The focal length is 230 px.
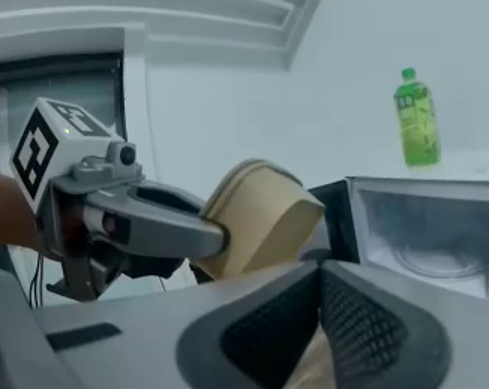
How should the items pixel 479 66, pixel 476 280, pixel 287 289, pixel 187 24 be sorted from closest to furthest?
pixel 287 289, pixel 476 280, pixel 479 66, pixel 187 24

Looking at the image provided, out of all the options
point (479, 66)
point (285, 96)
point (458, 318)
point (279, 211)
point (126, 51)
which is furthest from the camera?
point (285, 96)

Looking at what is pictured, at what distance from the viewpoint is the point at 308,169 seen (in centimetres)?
148.3

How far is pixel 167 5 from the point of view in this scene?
1077 mm

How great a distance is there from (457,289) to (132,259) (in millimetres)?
453

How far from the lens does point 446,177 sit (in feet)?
0.805

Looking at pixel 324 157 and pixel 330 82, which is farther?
pixel 324 157

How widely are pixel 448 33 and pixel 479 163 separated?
27.44 inches

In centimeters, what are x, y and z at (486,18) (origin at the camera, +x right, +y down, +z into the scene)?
(79.1, -59.1, 31.8)

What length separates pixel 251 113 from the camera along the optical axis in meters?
1.354

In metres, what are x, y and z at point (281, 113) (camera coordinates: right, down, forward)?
(0.225, -0.538, 1.425)

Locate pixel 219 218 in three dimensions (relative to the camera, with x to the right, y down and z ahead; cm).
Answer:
(-1.9, 1.8, 18.6)

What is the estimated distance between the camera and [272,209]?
0.169 meters

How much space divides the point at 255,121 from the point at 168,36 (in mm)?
717

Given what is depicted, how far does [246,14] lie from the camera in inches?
49.12

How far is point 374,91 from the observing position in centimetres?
86.8

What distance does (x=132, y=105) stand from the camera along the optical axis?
1.059 m

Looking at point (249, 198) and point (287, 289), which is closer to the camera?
point (287, 289)

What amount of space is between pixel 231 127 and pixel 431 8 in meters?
1.191

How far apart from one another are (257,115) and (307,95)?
1.142ft

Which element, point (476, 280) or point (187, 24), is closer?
point (476, 280)

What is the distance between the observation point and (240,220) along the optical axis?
0.583ft

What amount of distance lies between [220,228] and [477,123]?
0.931 meters
